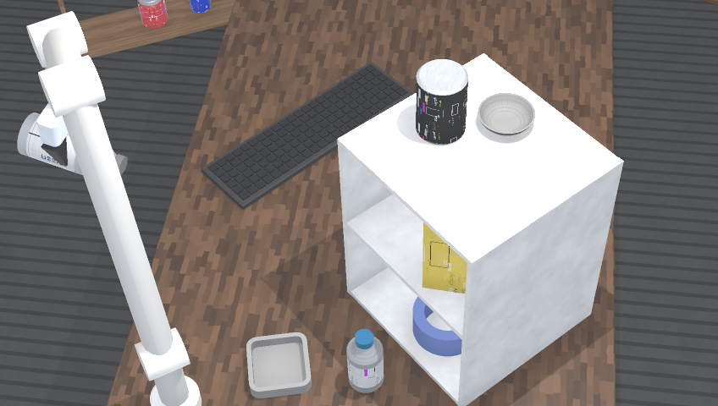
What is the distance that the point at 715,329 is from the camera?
8.725 ft

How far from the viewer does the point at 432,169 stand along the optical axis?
5.453ft

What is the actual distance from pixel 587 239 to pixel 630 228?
1.157 meters

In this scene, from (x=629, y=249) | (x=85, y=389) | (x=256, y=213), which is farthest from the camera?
(x=629, y=249)

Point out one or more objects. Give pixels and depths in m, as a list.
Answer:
- keyboard [303,135]: 2.224 m
- bowl [506,113]: 1.725 m

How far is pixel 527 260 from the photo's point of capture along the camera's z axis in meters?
1.658

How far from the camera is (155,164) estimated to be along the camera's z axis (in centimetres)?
305.0

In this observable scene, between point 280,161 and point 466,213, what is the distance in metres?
0.656

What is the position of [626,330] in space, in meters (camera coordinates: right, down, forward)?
(0.619, 0.295, 2.665)

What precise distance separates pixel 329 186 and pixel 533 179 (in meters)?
0.600

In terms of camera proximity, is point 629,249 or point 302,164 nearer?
point 302,164

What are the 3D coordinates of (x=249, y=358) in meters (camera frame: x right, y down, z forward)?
(-0.181, 0.256, 1.893)

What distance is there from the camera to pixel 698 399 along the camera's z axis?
100.06 inches

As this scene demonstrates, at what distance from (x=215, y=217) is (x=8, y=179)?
3.706 ft

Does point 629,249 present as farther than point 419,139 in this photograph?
Yes

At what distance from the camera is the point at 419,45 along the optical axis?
2.407m

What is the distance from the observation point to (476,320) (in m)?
1.671

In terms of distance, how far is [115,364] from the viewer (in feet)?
8.691
